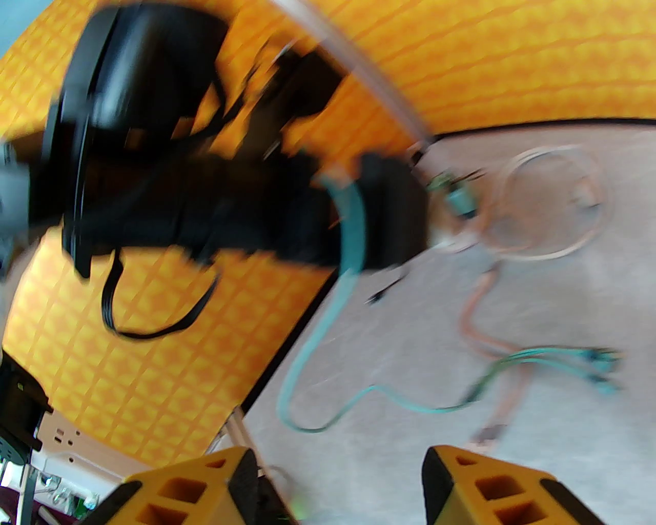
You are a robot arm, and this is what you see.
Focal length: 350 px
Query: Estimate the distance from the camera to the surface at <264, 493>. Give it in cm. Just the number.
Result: 40.7
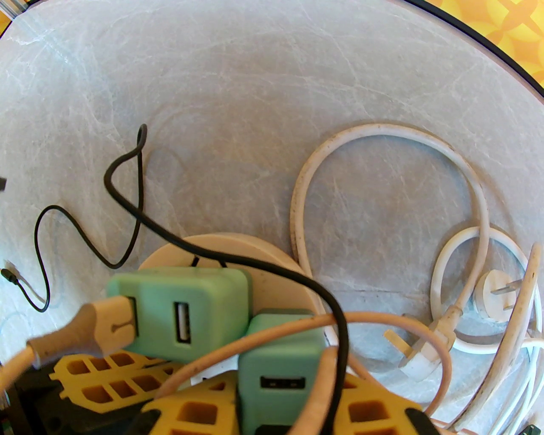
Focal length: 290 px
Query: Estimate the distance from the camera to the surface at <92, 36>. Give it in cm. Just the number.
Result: 15.9
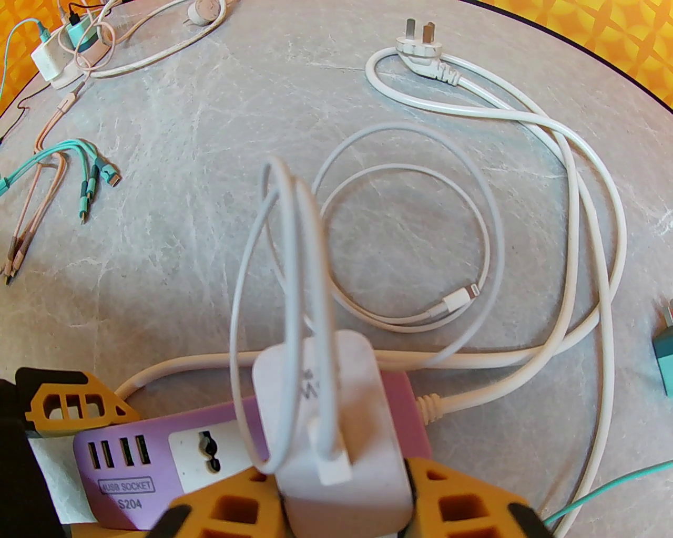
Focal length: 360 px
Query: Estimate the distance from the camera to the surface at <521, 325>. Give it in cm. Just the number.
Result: 16.1
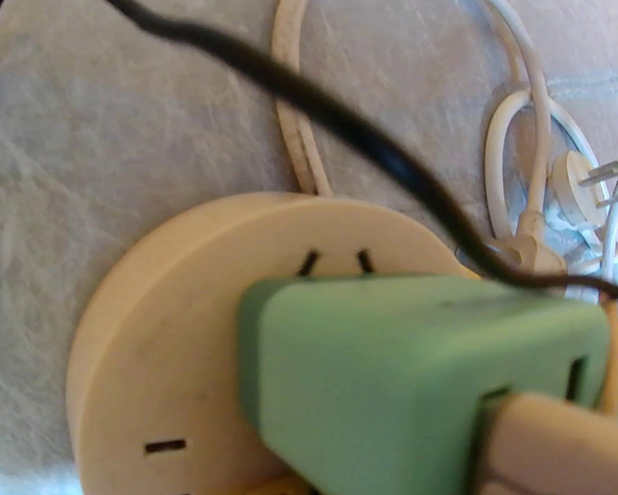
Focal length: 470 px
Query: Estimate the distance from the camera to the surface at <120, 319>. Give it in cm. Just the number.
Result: 7.2
